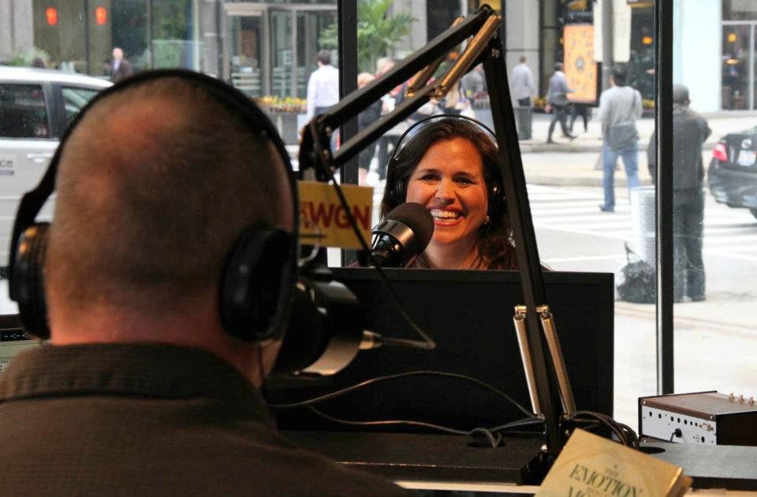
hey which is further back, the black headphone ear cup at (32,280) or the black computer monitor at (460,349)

The black computer monitor is further away.

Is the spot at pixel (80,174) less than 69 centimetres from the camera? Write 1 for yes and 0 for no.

0

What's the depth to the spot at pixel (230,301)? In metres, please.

1.376 metres.

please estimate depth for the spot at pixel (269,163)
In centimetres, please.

Estimated at 141.1 centimetres.

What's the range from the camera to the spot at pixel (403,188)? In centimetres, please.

The spot at pixel (403,188) sits about 307.2 centimetres away.

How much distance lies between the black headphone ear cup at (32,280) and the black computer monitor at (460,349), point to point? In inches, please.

Somewhere around 30.7 inches.

